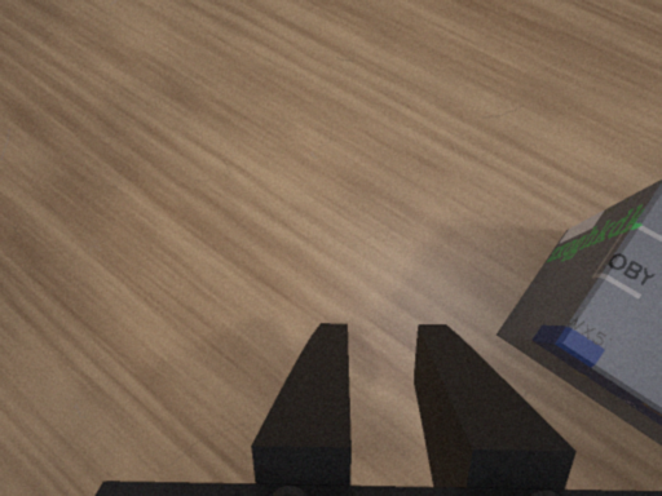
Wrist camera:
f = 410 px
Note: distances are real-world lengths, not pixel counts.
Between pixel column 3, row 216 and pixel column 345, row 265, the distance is 14.0 cm.
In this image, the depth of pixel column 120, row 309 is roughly 14.7 cm.
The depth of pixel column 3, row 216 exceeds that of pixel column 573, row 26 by 2.5 cm.
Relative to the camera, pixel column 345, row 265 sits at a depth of 13.7 cm.
